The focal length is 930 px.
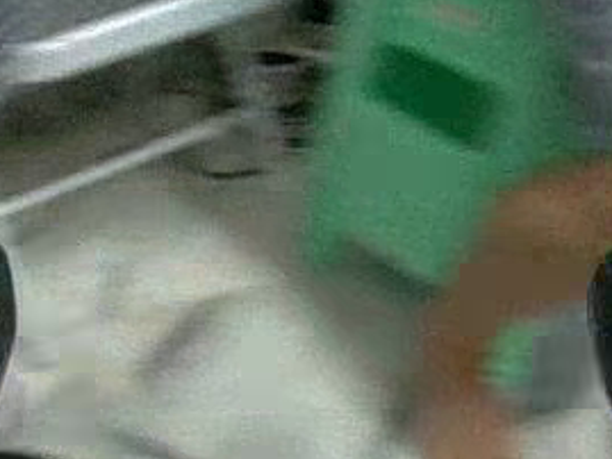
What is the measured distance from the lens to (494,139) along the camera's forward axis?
0.930m

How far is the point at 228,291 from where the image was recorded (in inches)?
44.80

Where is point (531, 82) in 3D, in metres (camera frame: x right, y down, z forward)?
(0.210, -0.138, 0.881)

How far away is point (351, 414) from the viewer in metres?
1.005

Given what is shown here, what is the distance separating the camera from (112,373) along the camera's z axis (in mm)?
1022

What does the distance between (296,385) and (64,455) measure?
0.262 meters

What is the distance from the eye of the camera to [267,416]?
39.13 inches

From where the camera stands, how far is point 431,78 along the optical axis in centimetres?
94.8

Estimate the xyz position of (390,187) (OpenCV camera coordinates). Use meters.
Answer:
(0.092, -0.047, 1.035)

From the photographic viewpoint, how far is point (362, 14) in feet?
3.199

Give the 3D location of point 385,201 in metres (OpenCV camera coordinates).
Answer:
(0.088, -0.032, 1.047)

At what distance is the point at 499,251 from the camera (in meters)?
0.815

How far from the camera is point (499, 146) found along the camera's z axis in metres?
0.930
